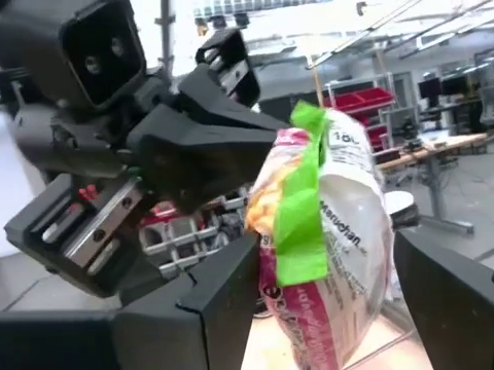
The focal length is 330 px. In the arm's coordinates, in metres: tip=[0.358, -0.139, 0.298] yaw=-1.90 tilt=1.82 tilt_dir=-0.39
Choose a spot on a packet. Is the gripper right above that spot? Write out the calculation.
Packet: at (323, 231)
Where the gripper would land: (328, 245)
Error right in the image ≈ -0.001 m
Error up in the image ≈ -0.013 m, ignoring height (the point only appears above the landing spot because of the viewpoint)
Image right, in the arm's axes = (cos(yaw), sin(yaw)) = (cos(-1.90), sin(-1.90)) = (-0.323, -0.946)
Image up, in the arm's axes = (-sin(yaw), cos(yaw)) = (0.946, -0.323)
Move = error right × image right + error up × image up = -0.001 × (-0.323, -0.946) + (-0.013) × (0.946, -0.323) = (-0.012, 0.005) m
Goal = tip + move = (0.358, -0.139) + (-0.012, 0.005) = (0.346, -0.134) m
Distance to move = √((-0.012)² + 0.005²) = 0.013 m
Lined up (within 0.02 m)? 0.013 < 0.02, so yes
